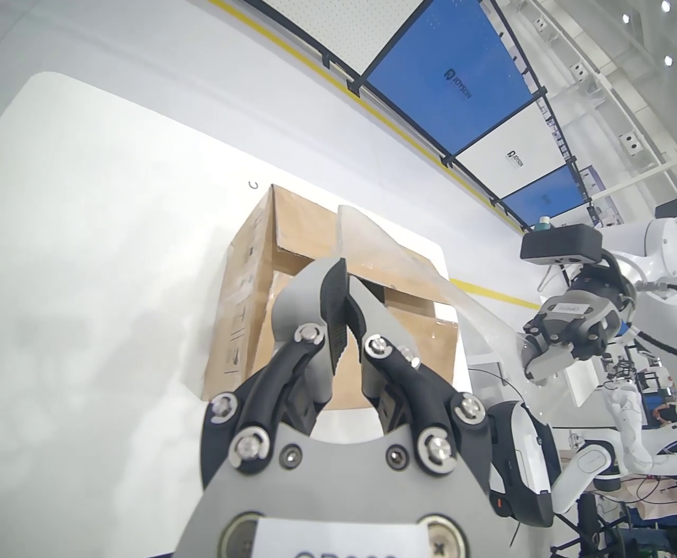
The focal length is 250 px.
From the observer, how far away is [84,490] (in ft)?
0.723

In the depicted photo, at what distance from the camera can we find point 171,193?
374 millimetres

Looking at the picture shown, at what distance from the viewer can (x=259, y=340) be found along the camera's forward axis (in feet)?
0.682

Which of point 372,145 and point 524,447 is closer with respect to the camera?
point 524,447

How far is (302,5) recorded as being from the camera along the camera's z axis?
1603mm

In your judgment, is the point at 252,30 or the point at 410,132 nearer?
the point at 252,30

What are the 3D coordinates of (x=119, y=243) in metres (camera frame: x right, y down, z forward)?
(-0.292, -0.045, 0.312)

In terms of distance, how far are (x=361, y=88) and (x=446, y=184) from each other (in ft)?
4.273

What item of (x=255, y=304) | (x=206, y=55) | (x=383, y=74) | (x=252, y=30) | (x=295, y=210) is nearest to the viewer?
(x=255, y=304)

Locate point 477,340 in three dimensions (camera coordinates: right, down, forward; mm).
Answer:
(1049, 491, 2010)

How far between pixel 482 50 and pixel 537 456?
291.2cm

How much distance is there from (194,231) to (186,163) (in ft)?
0.410

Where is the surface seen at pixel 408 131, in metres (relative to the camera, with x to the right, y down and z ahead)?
(0.646, -1.534, 2.598)

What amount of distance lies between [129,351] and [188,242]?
0.532ft

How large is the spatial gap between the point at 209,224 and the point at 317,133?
154.1 cm

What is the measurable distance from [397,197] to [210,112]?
1.368 m

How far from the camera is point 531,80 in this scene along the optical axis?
209.4 centimetres

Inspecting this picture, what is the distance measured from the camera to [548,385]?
272mm

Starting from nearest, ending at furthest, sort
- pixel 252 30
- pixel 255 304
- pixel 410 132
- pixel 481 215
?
1. pixel 255 304
2. pixel 252 30
3. pixel 410 132
4. pixel 481 215

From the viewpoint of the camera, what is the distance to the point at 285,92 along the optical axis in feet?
5.219

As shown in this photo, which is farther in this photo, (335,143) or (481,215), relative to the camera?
(481,215)

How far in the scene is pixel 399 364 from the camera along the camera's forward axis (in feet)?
0.269

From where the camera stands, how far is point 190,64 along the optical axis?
120.4 centimetres
